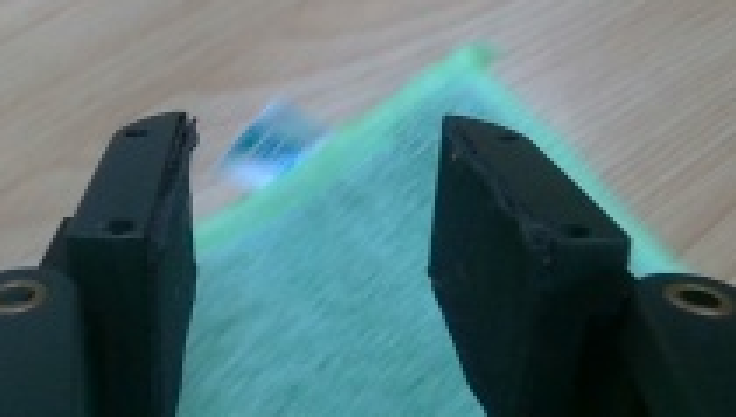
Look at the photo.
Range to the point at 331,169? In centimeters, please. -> 17.8
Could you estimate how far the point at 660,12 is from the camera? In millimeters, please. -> 216
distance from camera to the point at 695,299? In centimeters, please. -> 7.8
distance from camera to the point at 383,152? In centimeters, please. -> 18.3
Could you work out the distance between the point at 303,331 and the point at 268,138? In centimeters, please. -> 4.7
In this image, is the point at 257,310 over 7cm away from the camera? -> Yep.
